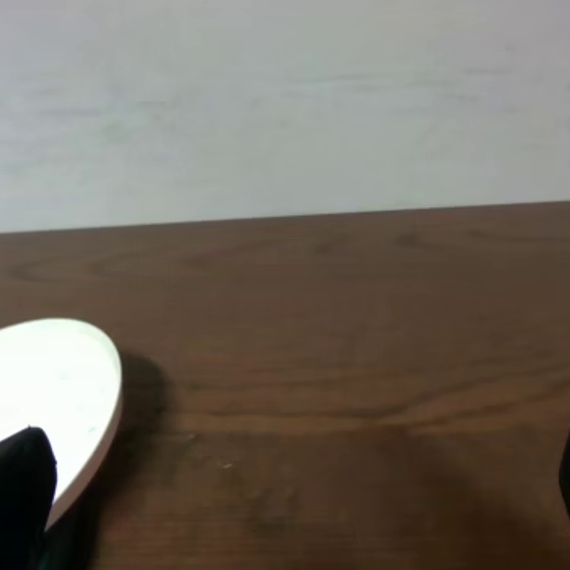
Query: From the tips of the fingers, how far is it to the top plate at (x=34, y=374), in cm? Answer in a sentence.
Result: Measured at the fingertips, my distance to the top plate at (x=34, y=374) is 31 cm.
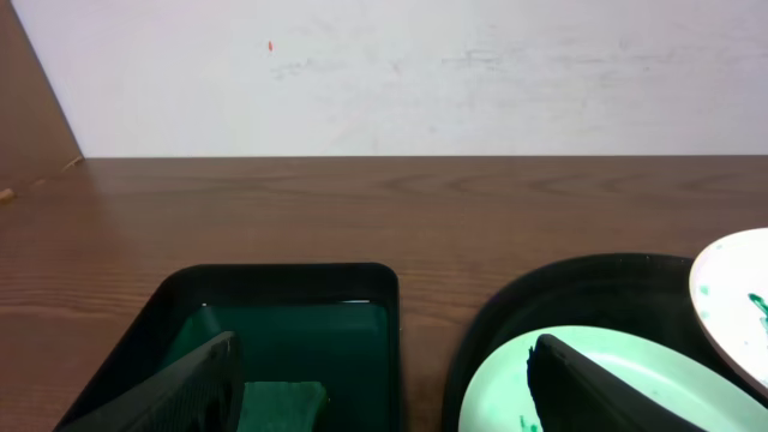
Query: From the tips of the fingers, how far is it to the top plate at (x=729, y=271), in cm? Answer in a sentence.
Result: Measured at the fingertips, my distance to the top plate at (x=729, y=271) is 36 cm.
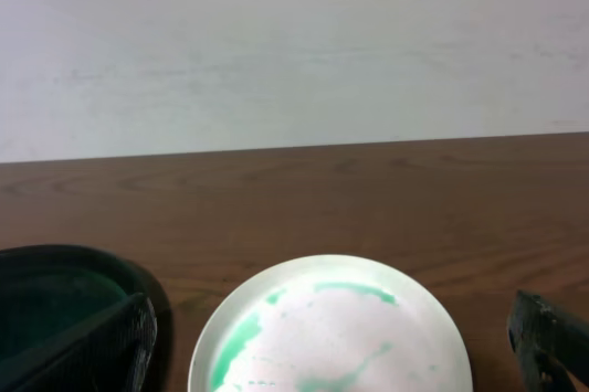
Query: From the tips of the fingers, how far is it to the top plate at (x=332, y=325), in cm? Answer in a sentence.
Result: Measured at the fingertips, my distance to the top plate at (x=332, y=325) is 20 cm.
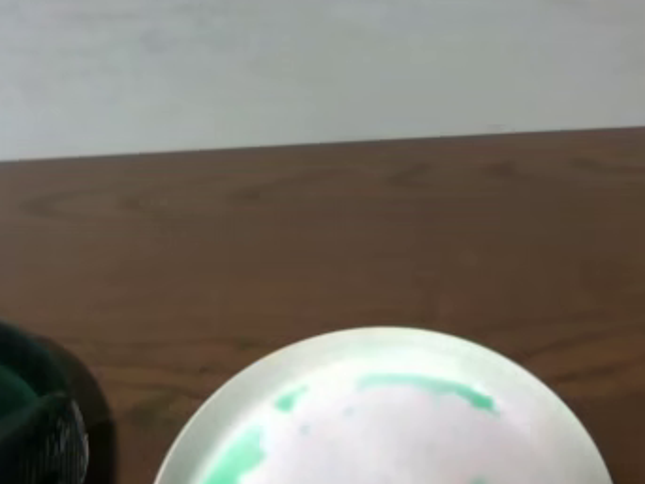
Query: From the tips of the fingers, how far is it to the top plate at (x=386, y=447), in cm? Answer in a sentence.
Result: Measured at the fingertips, my distance to the top plate at (x=386, y=447) is 20 cm.
